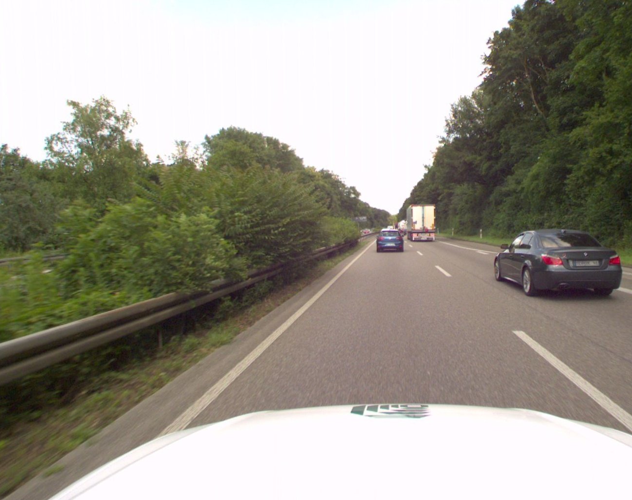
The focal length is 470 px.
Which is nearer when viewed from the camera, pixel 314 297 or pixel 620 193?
pixel 314 297

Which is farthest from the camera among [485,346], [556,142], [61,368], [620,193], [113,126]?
[113,126]

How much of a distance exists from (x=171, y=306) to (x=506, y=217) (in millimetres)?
43273

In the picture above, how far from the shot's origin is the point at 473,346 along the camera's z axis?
232 inches

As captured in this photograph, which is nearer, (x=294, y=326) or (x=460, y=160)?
(x=294, y=326)

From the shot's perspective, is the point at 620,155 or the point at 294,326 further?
the point at 620,155

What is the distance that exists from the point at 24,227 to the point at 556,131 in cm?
3239

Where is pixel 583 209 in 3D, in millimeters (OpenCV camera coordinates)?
(16118, -2384, 26295)

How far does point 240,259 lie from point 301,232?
2848 mm

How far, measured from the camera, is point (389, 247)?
2846cm

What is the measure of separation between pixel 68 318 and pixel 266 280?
6.05 metres

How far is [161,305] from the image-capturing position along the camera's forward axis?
6.04 metres

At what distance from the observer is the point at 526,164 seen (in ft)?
126

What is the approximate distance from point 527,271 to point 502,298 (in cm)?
99

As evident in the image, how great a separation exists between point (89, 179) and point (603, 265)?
125ft

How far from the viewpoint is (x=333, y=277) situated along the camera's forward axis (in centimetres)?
1524

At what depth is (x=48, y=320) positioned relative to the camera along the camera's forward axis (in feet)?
16.0

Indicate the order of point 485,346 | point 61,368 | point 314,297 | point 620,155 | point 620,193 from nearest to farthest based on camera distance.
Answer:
point 61,368
point 485,346
point 314,297
point 620,155
point 620,193

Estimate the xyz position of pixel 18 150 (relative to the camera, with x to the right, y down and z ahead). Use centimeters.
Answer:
(-3399, -1166, 6045)

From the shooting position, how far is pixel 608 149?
1838cm

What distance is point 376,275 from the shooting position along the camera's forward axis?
1529cm

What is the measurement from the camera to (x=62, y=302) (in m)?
5.62

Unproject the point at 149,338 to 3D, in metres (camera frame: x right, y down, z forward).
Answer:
(-2.06, 1.11, 6.52)
